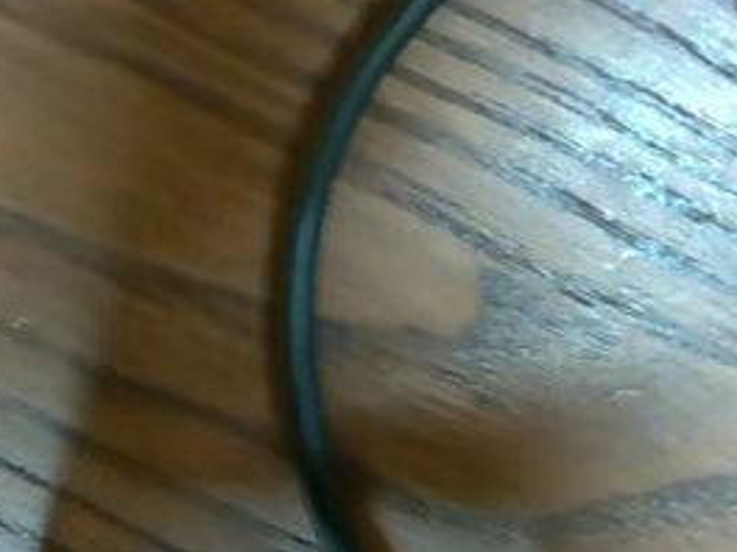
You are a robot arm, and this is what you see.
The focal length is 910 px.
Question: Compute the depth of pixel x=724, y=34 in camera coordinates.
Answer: roughly 3.3 inches

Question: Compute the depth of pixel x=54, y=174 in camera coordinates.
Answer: roughly 3.4 inches

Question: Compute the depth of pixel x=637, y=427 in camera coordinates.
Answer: roughly 3.6 inches

